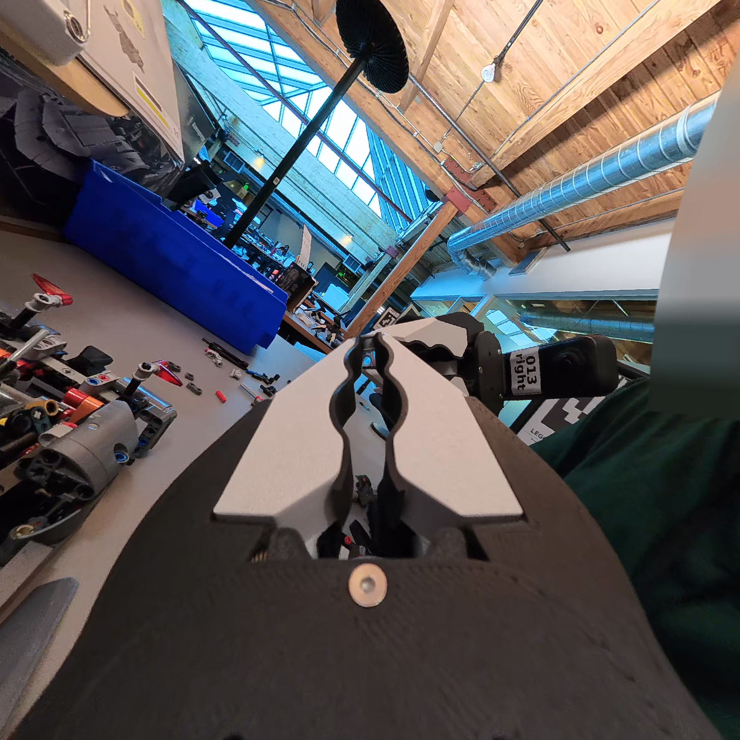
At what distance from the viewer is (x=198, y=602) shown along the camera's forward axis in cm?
4.7

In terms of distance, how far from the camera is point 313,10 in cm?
348.5

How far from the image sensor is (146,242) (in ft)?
1.34

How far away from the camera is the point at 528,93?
2.85m

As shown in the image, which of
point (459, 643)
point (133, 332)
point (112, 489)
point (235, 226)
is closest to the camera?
point (459, 643)

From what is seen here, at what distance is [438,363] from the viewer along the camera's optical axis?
253 mm

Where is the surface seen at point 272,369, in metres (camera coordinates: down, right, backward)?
(0.000, -0.165, -0.525)

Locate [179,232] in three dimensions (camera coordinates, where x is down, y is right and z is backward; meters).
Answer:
(-0.183, -0.252, -0.411)

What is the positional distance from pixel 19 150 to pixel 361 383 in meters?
1.44

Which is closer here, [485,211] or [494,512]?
[494,512]

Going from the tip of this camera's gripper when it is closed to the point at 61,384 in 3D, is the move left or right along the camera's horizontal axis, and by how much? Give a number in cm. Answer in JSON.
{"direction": "left", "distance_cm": 17.7}

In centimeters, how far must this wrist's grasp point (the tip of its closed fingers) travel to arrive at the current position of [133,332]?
29.4

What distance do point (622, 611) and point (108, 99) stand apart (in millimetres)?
345

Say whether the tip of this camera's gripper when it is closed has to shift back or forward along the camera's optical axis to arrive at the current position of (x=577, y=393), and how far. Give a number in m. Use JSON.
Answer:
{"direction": "forward", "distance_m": 0.075}

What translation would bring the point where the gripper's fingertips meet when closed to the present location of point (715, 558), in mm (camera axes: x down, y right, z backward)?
(146, 239, -64)

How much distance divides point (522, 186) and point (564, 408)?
13.532 feet

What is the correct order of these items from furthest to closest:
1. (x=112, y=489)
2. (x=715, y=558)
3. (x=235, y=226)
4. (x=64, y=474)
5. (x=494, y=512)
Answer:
1. (x=235, y=226)
2. (x=715, y=558)
3. (x=112, y=489)
4. (x=64, y=474)
5. (x=494, y=512)

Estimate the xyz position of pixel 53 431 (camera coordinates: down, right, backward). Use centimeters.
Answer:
(2.5, -13.0, -12.7)

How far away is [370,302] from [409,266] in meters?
0.71

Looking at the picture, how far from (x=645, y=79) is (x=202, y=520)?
11.637 ft

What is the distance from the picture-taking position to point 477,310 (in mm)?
4524

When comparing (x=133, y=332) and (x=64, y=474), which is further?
(x=133, y=332)

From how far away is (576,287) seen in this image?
3.00 m

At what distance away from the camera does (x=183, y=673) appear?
0.04 metres

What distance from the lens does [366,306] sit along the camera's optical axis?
427.9 centimetres

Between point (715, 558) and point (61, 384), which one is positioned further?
point (715, 558)

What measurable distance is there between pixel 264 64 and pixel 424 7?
3.44 m
